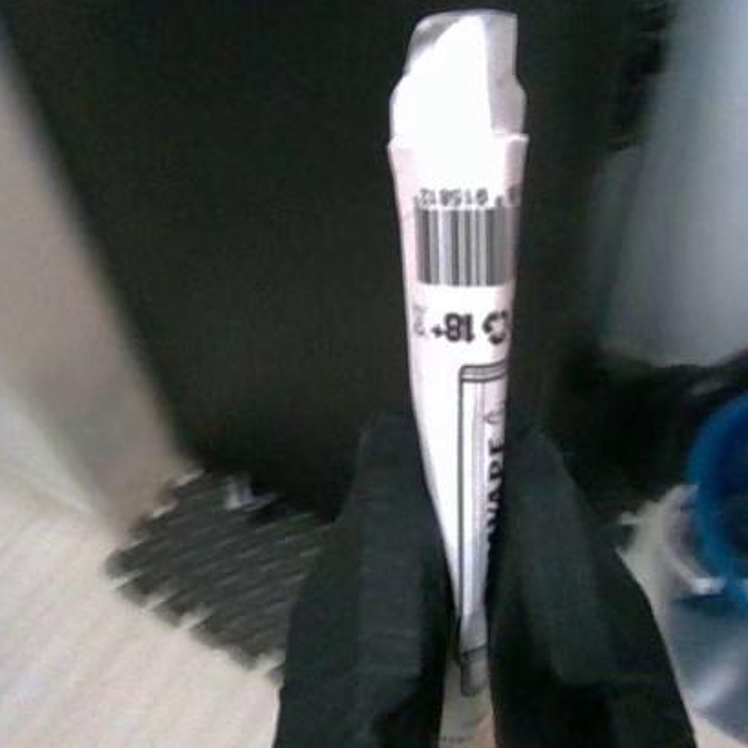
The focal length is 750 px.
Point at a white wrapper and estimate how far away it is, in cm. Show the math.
Position in the image: (458, 103)
Endpoints: (458, 13), (458, 683)
Size in the image = 683 - 13 = 670 px
Physical size ~ 6.7 cm
Depth = focal length * physical size / size in the image = 750 * 6.7 / 670 = 7.5 cm
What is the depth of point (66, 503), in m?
0.97
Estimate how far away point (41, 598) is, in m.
0.90
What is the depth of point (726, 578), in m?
0.64
